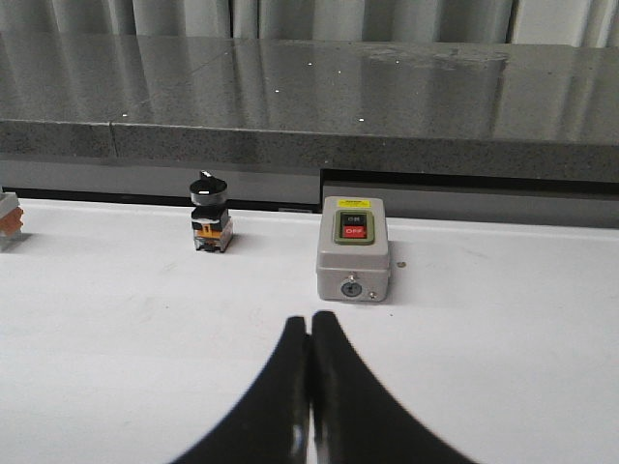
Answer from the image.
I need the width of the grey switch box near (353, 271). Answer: 5.5cm.
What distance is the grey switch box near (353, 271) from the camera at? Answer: 37.6cm.
